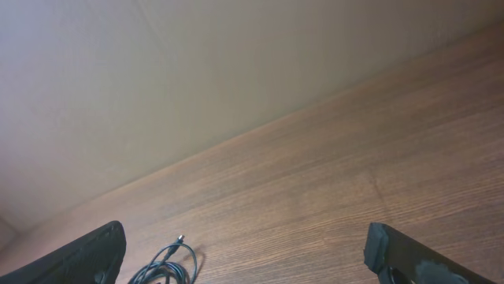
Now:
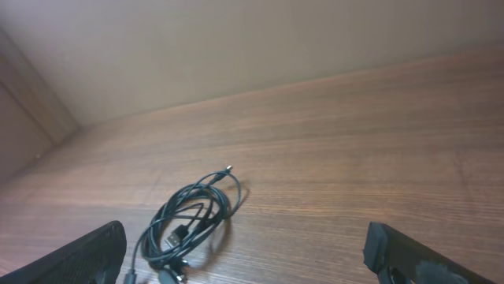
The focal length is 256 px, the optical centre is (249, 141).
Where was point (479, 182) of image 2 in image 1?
[390, 192]
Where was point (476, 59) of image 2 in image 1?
[369, 89]
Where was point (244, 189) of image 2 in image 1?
[200, 255]
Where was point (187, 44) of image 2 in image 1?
[124, 124]
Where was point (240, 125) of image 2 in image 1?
[189, 189]
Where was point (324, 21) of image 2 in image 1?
[244, 81]
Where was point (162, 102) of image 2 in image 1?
[109, 184]
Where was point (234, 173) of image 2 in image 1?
[187, 241]
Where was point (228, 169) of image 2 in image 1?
[180, 239]
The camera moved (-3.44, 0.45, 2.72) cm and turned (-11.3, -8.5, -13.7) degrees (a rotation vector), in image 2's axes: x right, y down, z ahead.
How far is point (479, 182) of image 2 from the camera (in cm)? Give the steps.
In image 1: (390, 192)
Lens distortion: small
Without the rotation = (390, 192) rotated by (11.3, 8.5, 13.7) degrees = (426, 182)
Shift in x = 426 - 479 = -53 px
Pixels from centre = 426 - 249 = 177 px
Depth = (focal length × move right - pixels from centre × move ahead) / shift = (256 × (-3.44) - 177 × 2.72) / (-53) = (-880.64 - 481.44) / (-53) = -1362.08 / (-53) = 25.7 cm
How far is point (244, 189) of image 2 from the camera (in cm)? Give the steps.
In image 1: (200, 255)
Lens distortion: small
Without the rotation = (200, 255) rotated by (11.3, 8.5, 13.7) degrees = (222, 188)
Shift in x = 222 - 244 = -22 px
Pixels from centre = 222 - 249 = -27 px
Depth = (focal length × move right - pixels from centre × move ahead) / shift = (256 × (-3.44) - (-27) × 2.72) / (-22) = (-880.64 - (-73.44)) / (-22) = -807.2 / (-22) = 36.7 cm
